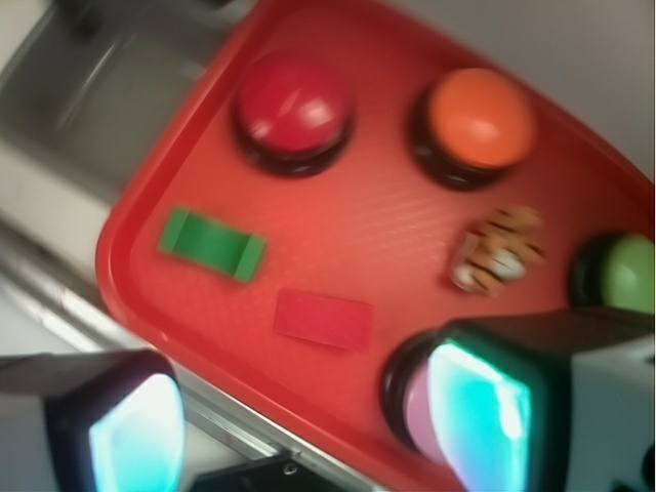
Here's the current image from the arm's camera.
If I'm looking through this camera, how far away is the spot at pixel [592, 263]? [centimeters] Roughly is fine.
22 centimeters.
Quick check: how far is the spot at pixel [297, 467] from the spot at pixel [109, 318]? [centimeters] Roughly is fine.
16 centimeters.
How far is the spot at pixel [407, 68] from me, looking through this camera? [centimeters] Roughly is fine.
25 centimeters.
